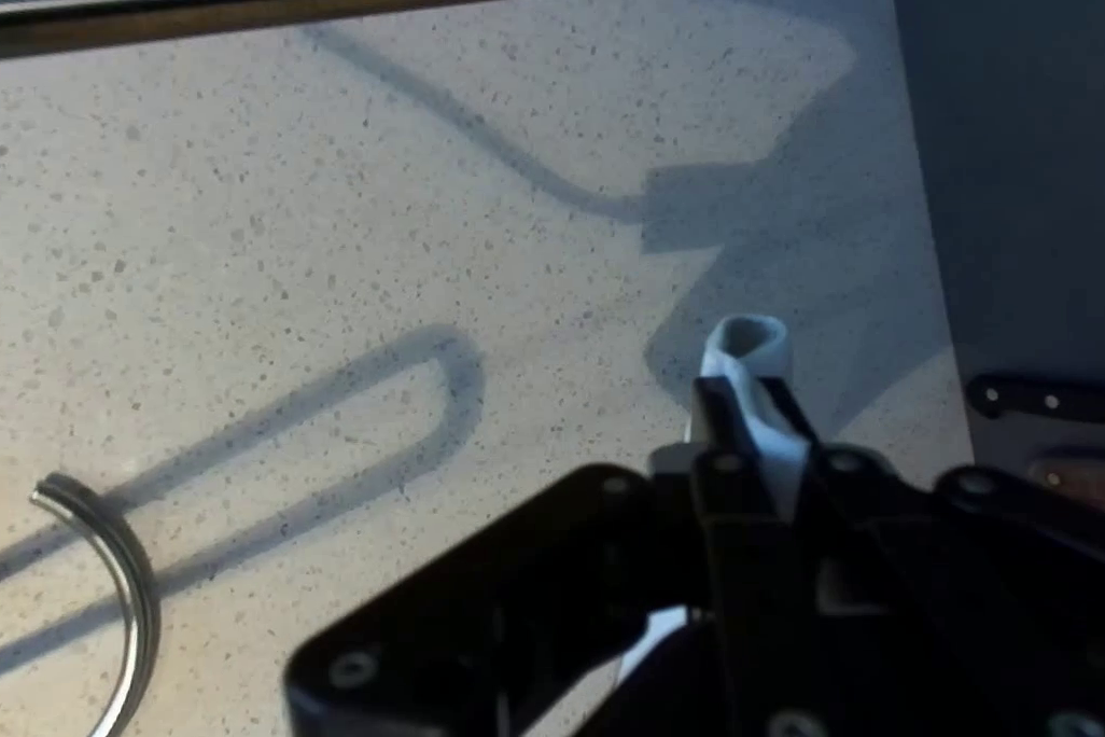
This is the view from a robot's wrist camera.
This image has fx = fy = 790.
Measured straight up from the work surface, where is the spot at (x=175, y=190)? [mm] 0 mm.
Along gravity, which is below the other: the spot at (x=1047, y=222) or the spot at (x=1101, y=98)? The spot at (x=1047, y=222).
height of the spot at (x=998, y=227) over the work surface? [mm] 44 mm.
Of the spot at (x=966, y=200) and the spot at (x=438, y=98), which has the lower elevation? The spot at (x=438, y=98).
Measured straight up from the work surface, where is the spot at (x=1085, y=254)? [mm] 89 mm.
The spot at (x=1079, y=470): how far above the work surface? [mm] 77 mm.
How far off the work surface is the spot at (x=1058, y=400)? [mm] 70 mm.
